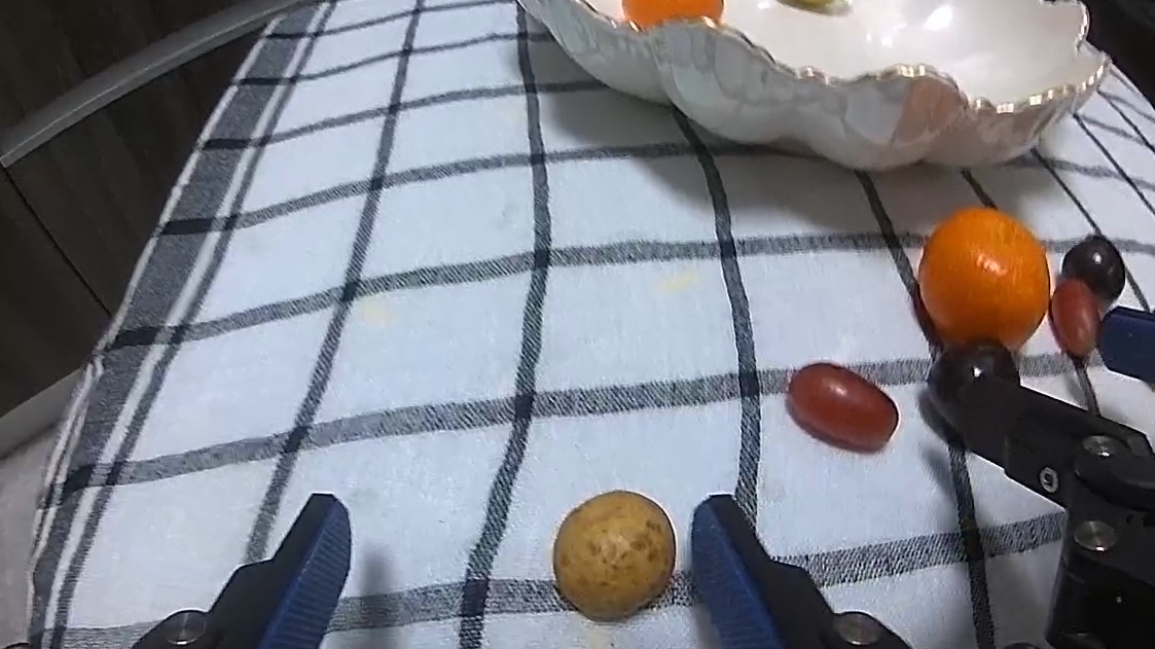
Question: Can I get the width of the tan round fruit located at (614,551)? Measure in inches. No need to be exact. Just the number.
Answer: 1

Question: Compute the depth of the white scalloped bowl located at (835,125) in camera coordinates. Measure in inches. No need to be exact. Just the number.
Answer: 6

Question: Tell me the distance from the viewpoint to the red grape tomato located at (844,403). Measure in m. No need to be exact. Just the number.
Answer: 0.14

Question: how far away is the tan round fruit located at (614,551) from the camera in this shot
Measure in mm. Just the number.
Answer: 119

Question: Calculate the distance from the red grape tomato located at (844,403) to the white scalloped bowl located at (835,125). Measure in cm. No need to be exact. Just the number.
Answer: 9

